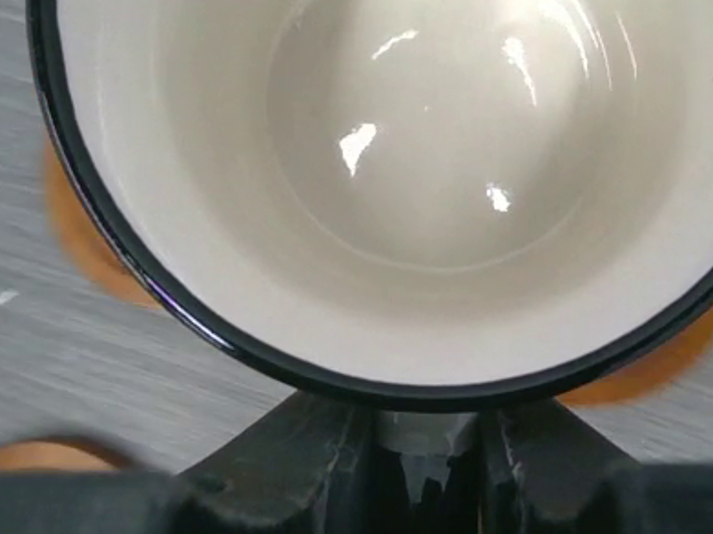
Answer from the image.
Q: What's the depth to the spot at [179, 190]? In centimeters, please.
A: 10.0 centimeters.
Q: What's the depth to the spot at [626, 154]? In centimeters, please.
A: 10.8 centimeters.
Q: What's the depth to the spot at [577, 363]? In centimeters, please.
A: 8.5 centimeters.
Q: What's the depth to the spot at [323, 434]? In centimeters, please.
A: 9.2 centimeters.
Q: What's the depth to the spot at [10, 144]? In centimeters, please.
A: 34.0 centimeters.
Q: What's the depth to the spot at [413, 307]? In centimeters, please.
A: 10.5 centimeters.
